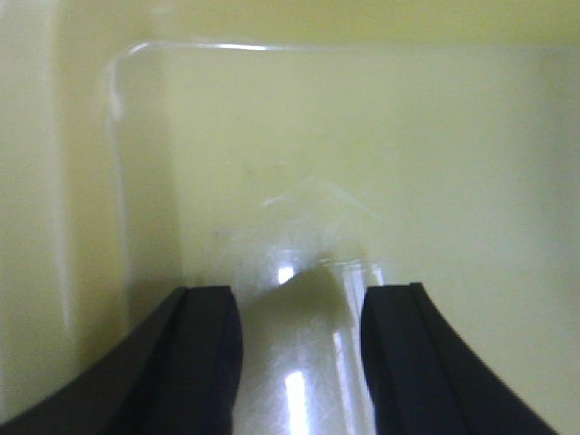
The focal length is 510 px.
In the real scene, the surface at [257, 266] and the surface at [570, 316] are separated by 11.4 cm, point to point.
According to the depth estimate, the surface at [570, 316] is 18.1 cm from the camera.
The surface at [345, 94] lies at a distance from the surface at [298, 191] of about 3.4 cm.
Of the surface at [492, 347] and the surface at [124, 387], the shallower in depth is the surface at [124, 387].
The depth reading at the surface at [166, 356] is 9.0 cm.
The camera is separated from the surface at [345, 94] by 15.5 cm.
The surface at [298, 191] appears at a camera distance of 15.0 cm.
